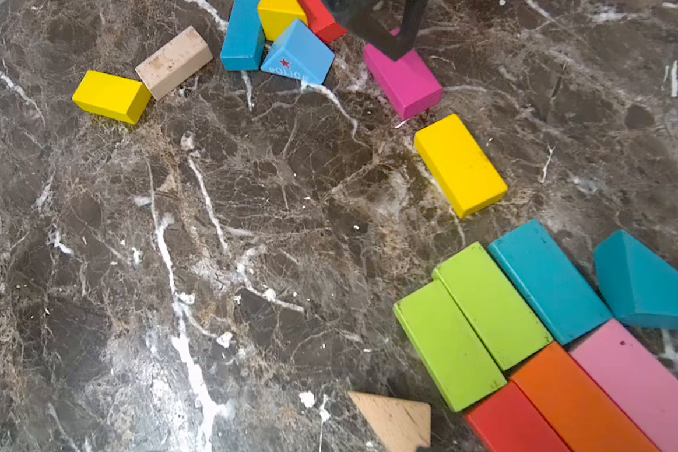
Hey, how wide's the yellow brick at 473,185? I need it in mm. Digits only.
32
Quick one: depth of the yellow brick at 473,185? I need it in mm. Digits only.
238
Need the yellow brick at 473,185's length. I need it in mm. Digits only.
60
